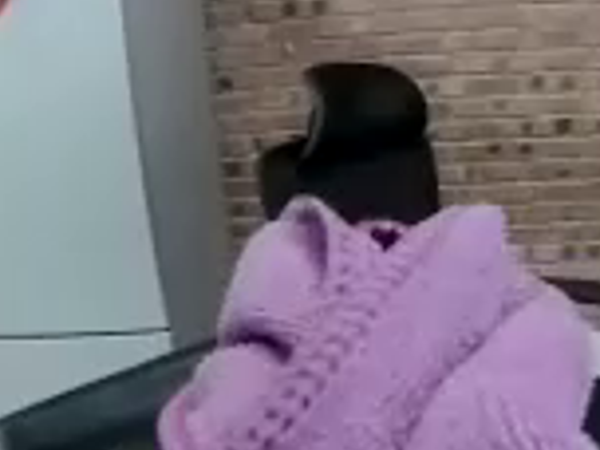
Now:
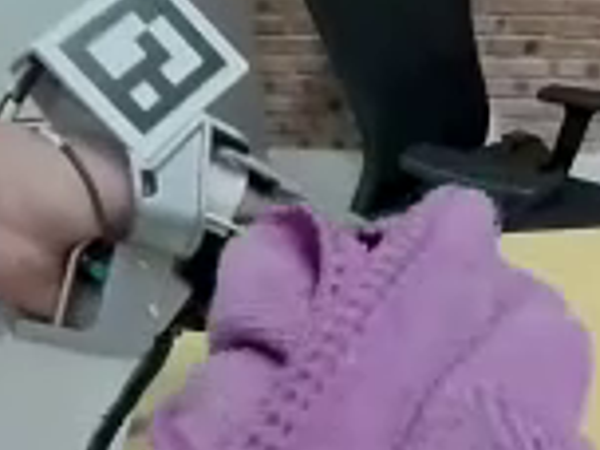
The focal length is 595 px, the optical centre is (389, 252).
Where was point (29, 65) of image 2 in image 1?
moved
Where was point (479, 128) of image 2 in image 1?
hidden
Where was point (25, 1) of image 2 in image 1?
out of view
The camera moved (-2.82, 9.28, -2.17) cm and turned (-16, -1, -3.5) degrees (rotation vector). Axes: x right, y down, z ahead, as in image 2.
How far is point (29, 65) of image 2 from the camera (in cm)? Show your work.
In image 1: it moved, so can't triangulate
Depth ~ 21.9 cm
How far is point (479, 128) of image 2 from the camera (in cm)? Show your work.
In image 1: hidden, so can't triangulate
Depth ~ 131.4 cm
